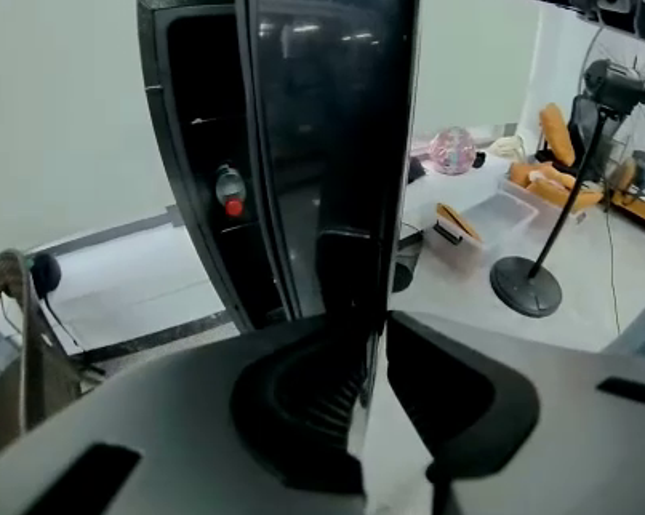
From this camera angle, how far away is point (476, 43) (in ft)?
2.68

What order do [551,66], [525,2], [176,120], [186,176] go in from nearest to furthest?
[176,120] → [186,176] → [525,2] → [551,66]

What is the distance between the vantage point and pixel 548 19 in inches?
28.63

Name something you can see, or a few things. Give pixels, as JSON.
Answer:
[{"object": "glossy door", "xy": [336, 82]}]

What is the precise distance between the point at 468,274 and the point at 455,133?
757mm

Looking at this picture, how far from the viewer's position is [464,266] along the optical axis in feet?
3.48

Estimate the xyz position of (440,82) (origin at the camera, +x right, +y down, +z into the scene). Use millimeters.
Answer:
(592, -897, 925)

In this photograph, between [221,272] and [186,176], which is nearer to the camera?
[186,176]

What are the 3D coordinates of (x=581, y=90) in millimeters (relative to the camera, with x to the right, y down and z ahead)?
(2207, -1332, 979)

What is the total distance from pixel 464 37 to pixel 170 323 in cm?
194.1

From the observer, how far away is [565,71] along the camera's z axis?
90.7 cm

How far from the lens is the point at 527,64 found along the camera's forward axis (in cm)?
103.2

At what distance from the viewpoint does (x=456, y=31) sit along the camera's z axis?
0.74m

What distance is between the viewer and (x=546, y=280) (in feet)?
3.09

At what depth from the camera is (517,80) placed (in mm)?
1107

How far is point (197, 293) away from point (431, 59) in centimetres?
144.2

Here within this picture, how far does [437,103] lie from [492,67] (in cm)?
56.9
